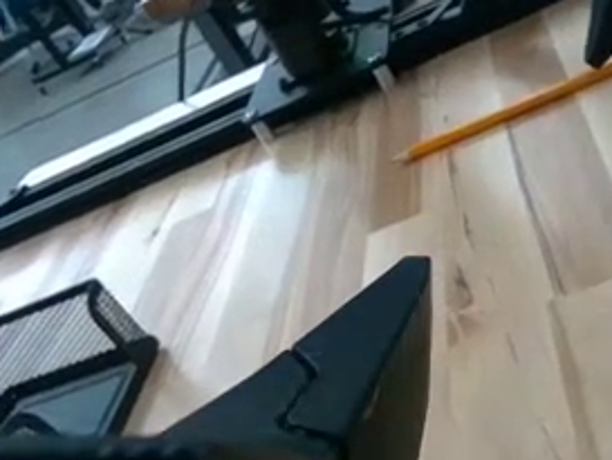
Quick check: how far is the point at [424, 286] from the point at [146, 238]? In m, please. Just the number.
0.486
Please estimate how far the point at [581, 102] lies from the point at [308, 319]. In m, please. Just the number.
0.192
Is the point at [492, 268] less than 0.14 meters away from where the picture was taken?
nope
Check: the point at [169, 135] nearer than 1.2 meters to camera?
yep
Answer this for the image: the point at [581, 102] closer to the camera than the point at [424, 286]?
nope
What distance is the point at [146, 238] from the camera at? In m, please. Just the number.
0.563
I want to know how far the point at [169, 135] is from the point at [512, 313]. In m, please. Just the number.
0.441
